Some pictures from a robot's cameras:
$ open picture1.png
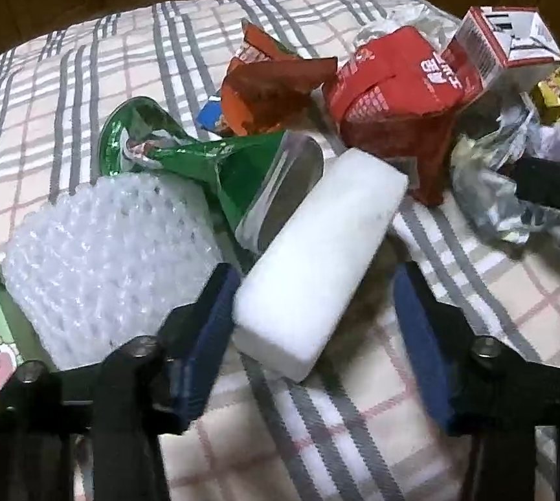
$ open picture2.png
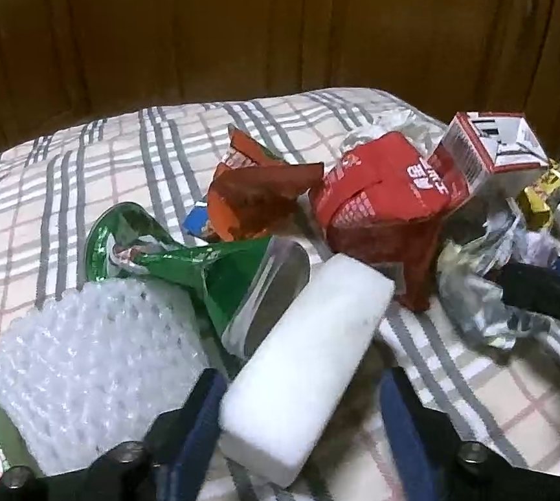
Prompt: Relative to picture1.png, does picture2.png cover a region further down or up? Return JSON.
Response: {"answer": "up"}

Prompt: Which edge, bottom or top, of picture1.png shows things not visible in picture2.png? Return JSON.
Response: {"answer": "bottom"}

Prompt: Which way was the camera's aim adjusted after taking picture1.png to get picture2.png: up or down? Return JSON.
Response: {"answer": "up"}

